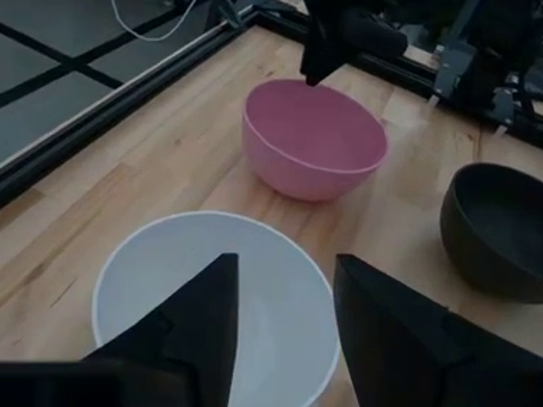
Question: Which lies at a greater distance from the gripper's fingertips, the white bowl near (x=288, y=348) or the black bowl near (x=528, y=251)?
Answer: black bowl

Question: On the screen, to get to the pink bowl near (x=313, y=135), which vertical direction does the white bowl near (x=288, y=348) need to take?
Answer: up

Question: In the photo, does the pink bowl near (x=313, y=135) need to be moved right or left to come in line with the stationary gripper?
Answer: left

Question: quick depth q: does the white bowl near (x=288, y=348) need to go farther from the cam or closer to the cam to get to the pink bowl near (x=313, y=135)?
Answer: farther

